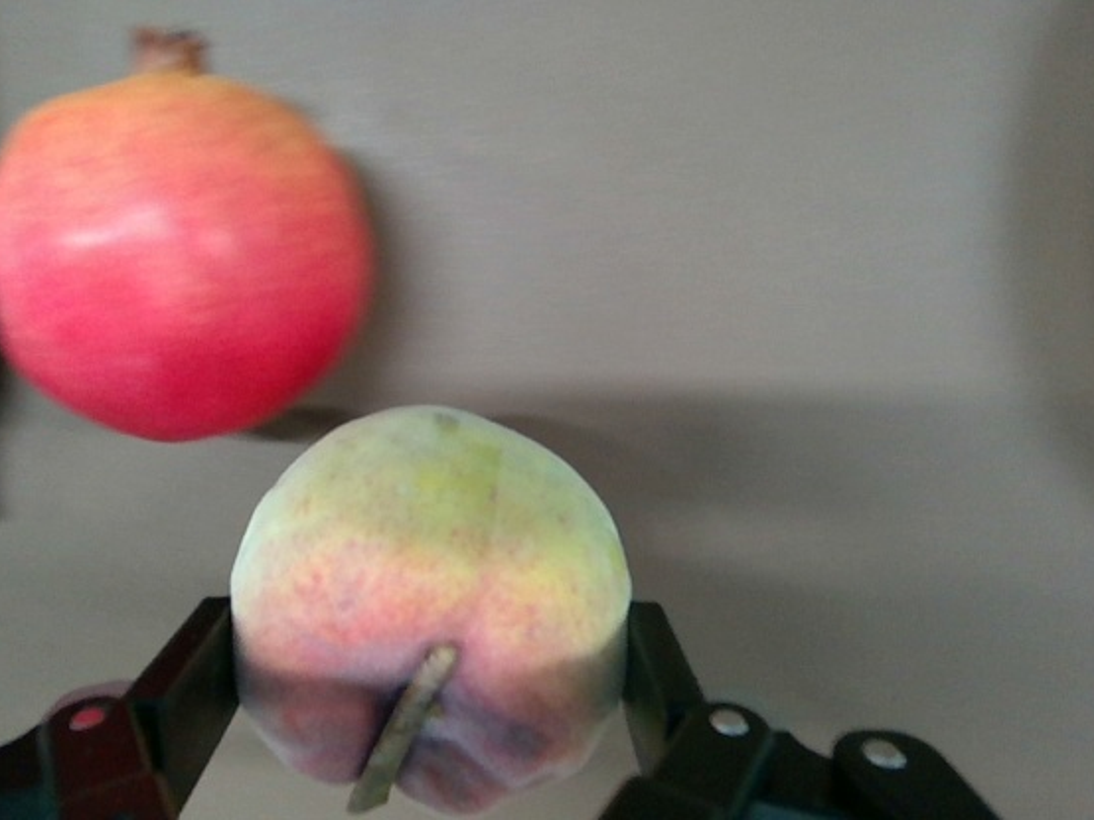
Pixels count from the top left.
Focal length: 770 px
(1) Looking at the picture, would you say the red fruit seen at (x=174, y=251) is left or right of the peach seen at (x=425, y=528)?
Solution: left
(2) Does the red fruit seen at (x=174, y=251) have a width above 200 mm?
Solution: nope
(3) To place the peach at the red fruit seen at (x=174, y=251), would a person move it down or up in the picture?
Solution: up
